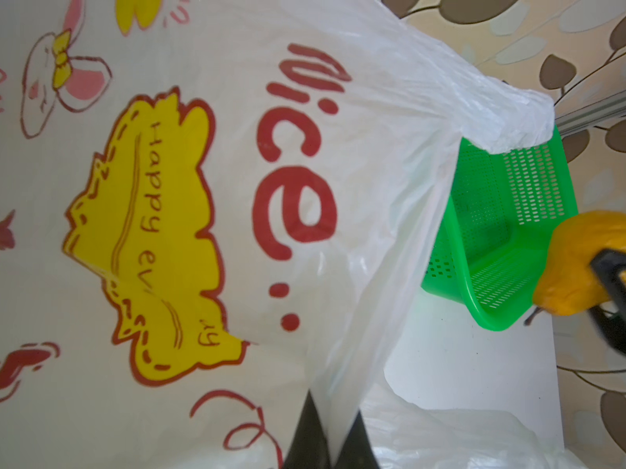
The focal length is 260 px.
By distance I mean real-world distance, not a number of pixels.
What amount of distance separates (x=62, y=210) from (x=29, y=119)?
0.165 feet

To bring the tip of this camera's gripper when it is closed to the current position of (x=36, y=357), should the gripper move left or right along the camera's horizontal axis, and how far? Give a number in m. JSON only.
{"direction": "left", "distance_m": 0.132}

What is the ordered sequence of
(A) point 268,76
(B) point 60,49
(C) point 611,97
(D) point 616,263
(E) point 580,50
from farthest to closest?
(C) point 611,97, (E) point 580,50, (D) point 616,263, (B) point 60,49, (A) point 268,76

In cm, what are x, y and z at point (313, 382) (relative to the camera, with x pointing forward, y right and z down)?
(8.2, 0.1, 4.3)

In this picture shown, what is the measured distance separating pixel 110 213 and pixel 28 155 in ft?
0.196

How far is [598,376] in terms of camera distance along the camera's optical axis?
510 mm

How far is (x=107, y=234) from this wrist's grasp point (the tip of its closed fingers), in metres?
0.122

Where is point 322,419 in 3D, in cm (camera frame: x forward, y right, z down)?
(7.0, 0.3, 4.6)

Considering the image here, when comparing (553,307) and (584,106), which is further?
(584,106)

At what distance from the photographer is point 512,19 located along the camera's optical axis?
39.1 centimetres

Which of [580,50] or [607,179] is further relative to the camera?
[607,179]

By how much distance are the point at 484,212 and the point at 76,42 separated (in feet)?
1.737

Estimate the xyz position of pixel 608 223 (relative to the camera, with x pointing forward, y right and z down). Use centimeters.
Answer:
(19.9, 24.7, -0.9)

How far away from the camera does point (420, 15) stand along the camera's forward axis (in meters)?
0.399

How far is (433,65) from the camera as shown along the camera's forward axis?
115 millimetres

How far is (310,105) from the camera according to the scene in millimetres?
94

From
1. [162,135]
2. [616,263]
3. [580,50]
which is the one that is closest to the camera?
[162,135]

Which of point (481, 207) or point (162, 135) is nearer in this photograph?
point (162, 135)

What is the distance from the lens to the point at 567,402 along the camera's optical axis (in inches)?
21.47

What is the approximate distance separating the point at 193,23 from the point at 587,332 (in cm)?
83.2

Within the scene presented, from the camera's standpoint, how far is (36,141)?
14.6 centimetres

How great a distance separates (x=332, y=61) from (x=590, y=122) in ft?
2.628

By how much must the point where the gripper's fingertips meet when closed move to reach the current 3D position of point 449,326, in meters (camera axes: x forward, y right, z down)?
(0.278, 0.196, 0.077)

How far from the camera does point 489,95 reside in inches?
5.00

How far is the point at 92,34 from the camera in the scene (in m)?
0.139

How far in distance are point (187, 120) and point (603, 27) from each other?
65.2 centimetres

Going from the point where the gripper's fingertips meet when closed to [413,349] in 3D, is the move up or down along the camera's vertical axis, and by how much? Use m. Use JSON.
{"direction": "down", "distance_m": 0.091}
